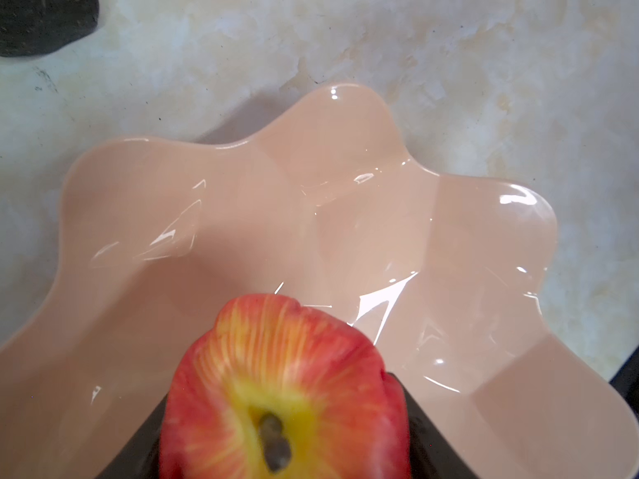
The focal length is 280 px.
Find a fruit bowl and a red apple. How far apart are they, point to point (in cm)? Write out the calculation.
Fruit bowl: pixel (308, 212), depth ≈ 14.6 cm
Red apple: pixel (286, 411), depth ≈ 6.4 cm
Gap across the image ≈ 5.1 cm
Depth gap = 14.6 − 6.4 = 8.2 cm
Total distance = √(gap across the image² + depth gap²) = √(5.1² + 8.2²) = 9.7 cm
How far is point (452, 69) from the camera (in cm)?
20.2
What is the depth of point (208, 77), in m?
0.174
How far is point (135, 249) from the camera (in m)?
0.114
